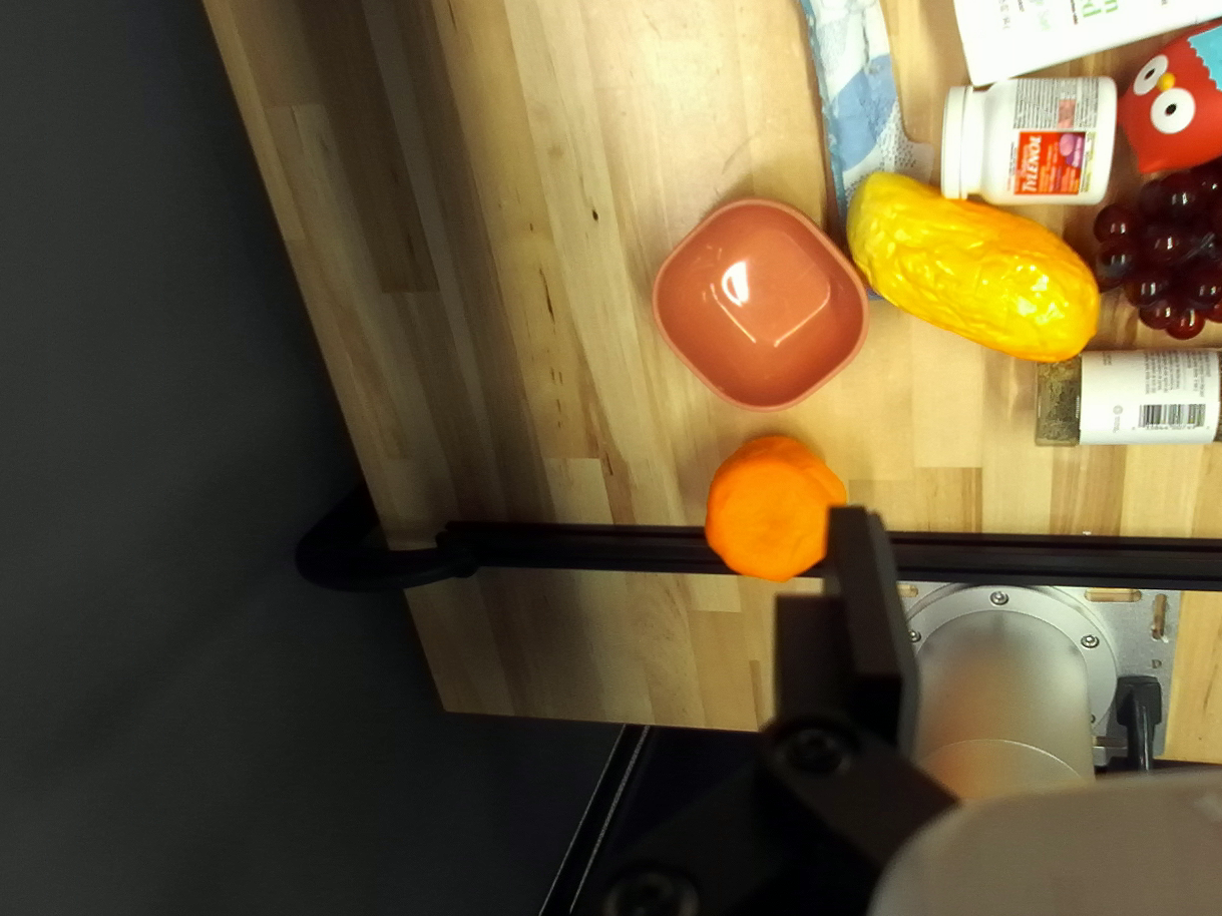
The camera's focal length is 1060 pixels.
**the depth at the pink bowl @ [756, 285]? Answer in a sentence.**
The pink bowl @ [756, 285] appears at a camera distance of 0.514 m.

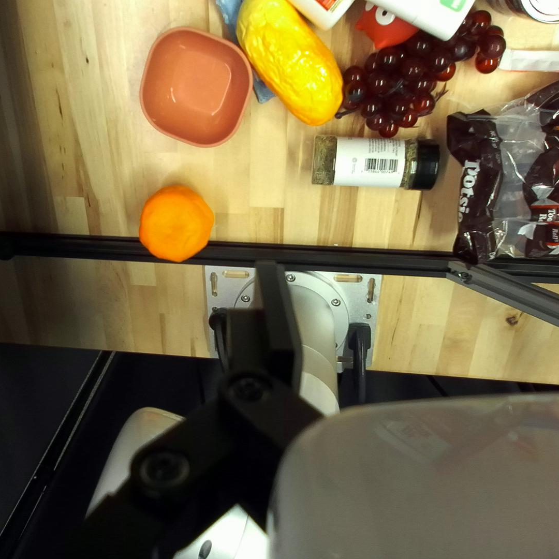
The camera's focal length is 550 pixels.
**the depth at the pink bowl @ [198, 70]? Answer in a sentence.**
The pink bowl @ [198, 70] appears at a camera distance of 0.489 m.

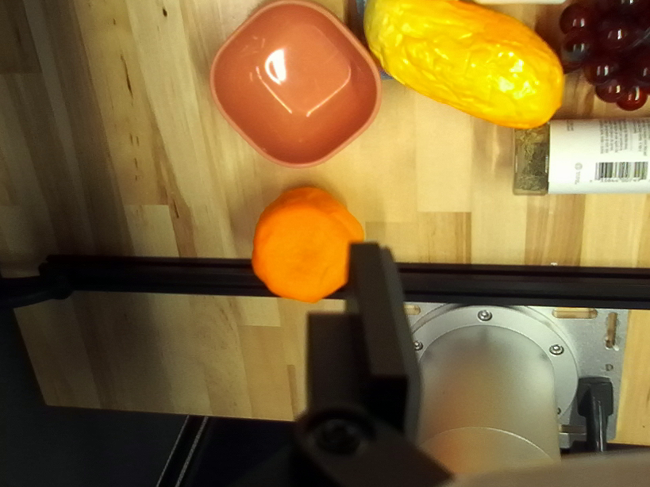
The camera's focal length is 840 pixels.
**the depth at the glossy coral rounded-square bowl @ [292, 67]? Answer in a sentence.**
The glossy coral rounded-square bowl @ [292, 67] appears at a camera distance of 0.514 m.

